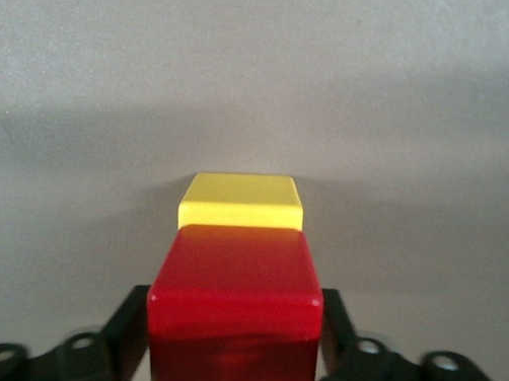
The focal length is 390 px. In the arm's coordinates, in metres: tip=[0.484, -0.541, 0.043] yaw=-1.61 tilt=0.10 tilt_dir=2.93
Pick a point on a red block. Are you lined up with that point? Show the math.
Red block: at (236, 302)
Going straight down, the gripper lands at: (235, 320)
Gap right in the image ≈ 0.005 m
Gap up in the image ≈ 0.031 m
Image right, in the arm's axes = (cos(yaw), sin(yaw)) = (cos(-1.61), sin(-1.61)) = (-0.039, -0.999)
Image up, in the arm's axes = (-sin(yaw), cos(yaw)) = (0.999, -0.039)
Move = gap right × image right + gap up × image up = 0.005 × (-0.039, -0.999) + 0.031 × (0.999, -0.039) = (0.031, -0.006) m
Target = tip + move = (0.484, -0.541) + (0.031, -0.006) = (0.515, -0.547) m
Distance to move = √(0.031² + (-0.006)²) = 0.032 m
Lined up (within 0.02 m)? 0.032 ≥ 0.02, so no
